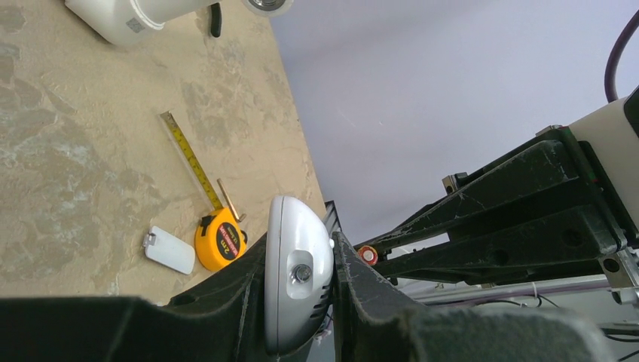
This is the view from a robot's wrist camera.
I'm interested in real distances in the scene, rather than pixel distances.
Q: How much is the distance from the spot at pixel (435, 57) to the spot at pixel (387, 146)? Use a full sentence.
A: The Euclidean distance from the spot at pixel (435, 57) to the spot at pixel (387, 146) measures 8.5 inches.
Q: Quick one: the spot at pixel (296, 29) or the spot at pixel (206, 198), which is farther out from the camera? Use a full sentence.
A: Between the spot at pixel (206, 198) and the spot at pixel (296, 29), the greater distance from the camera belongs to the spot at pixel (296, 29).
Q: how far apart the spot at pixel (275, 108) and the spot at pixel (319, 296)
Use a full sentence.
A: The spot at pixel (275, 108) and the spot at pixel (319, 296) sit about 21.3 inches from each other.
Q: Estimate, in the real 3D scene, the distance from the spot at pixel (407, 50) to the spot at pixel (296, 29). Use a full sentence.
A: The distance separating the spot at pixel (407, 50) and the spot at pixel (296, 29) is roughly 10.0 inches.
